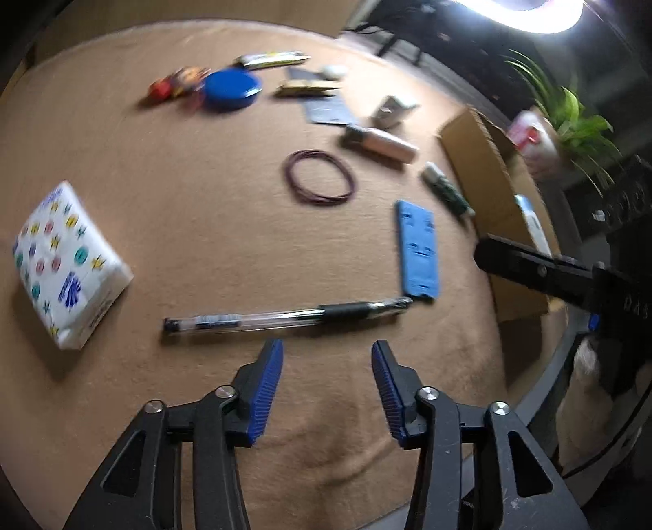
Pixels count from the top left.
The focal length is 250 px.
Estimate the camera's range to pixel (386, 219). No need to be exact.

0.19 metres.

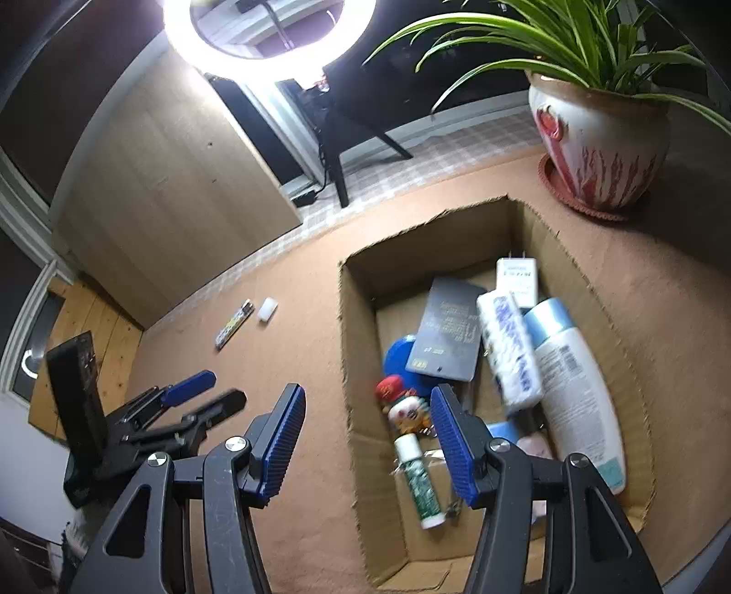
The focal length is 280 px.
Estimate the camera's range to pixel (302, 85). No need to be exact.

0.29 metres.

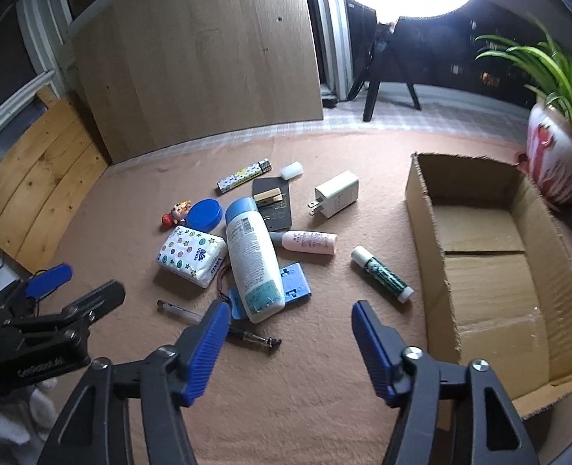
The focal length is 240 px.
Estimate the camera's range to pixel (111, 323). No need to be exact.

0.24 metres.

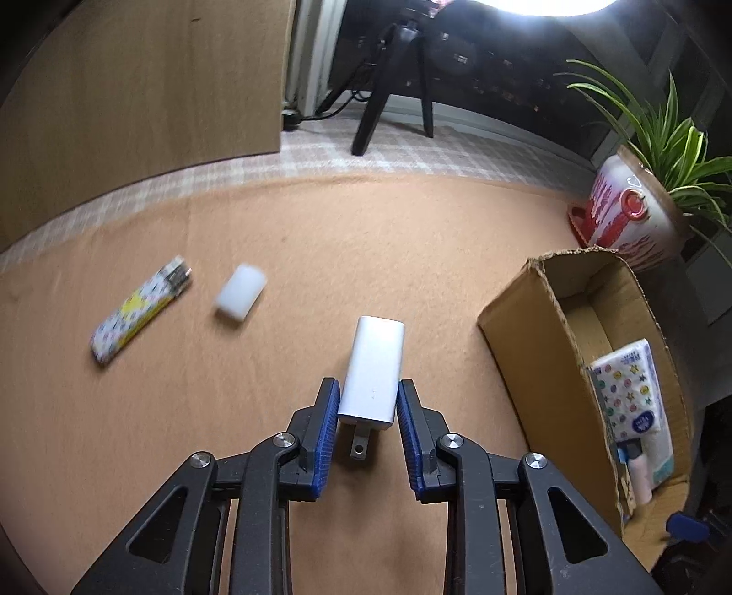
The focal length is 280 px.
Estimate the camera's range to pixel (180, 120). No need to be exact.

0.17 metres.

